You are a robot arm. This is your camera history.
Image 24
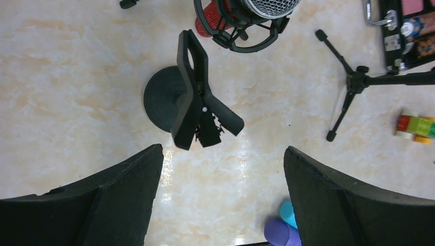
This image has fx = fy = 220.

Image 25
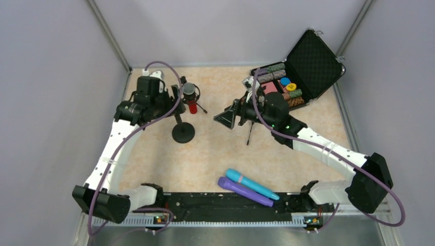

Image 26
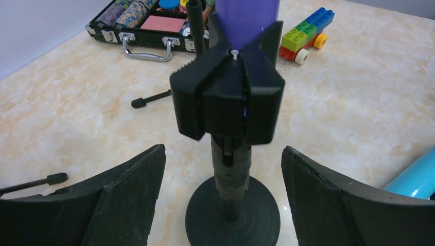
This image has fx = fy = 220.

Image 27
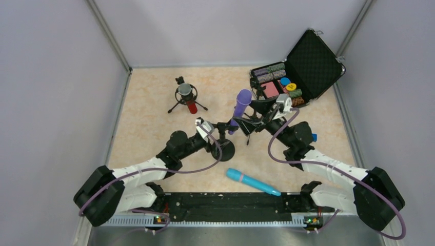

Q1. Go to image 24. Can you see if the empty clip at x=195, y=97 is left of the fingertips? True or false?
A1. true

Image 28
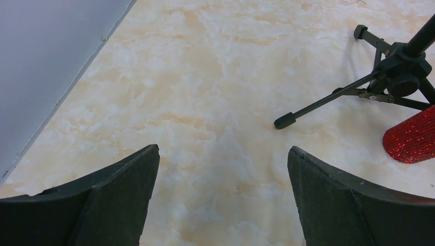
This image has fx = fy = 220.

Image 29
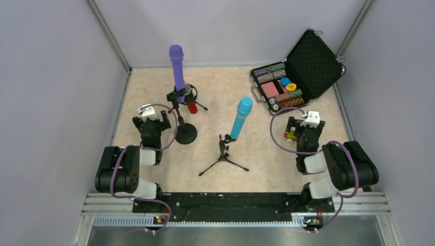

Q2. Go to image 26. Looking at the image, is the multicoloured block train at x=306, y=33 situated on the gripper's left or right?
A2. I'm going with right.

